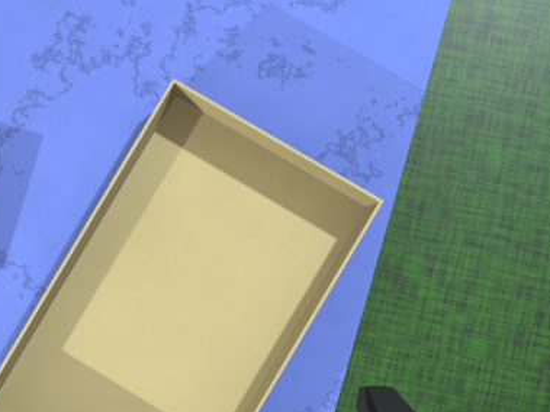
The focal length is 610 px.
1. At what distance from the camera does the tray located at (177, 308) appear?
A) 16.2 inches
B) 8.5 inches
A)
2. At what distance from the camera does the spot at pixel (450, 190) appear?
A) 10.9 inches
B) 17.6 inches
B)
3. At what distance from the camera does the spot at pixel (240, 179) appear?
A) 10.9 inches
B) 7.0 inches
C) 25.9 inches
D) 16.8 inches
D)
